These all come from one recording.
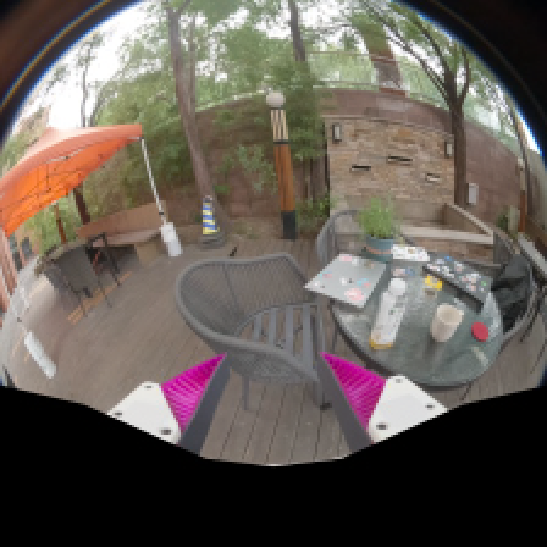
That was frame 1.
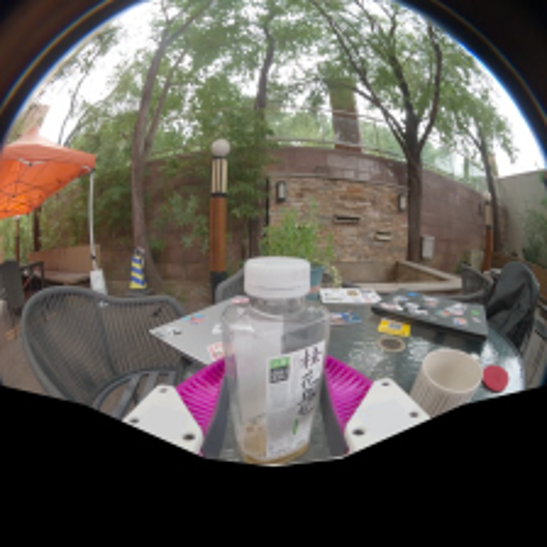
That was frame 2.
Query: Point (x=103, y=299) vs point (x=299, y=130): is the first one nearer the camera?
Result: yes
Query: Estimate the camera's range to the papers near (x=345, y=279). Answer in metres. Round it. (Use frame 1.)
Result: It's about 0.8 m away.
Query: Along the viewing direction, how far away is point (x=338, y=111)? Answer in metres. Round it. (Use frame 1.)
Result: It's about 2.6 m away.
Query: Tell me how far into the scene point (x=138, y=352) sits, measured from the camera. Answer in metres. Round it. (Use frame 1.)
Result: About 1.4 m.
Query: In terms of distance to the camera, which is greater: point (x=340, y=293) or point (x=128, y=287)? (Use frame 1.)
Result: Point (x=128, y=287) is more distant.
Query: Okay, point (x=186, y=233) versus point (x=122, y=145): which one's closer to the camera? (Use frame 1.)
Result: That's point (x=122, y=145).
